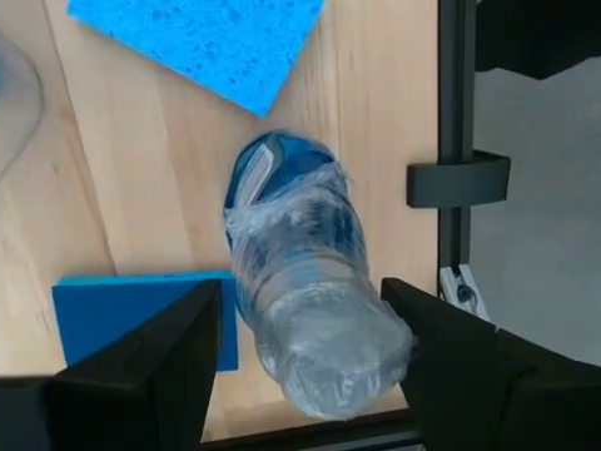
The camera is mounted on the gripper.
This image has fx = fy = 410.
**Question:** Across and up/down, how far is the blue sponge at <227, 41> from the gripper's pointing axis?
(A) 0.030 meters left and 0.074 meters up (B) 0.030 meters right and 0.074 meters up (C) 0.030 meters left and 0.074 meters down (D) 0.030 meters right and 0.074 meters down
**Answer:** A

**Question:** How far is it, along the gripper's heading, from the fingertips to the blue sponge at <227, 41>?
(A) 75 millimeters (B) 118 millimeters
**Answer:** B

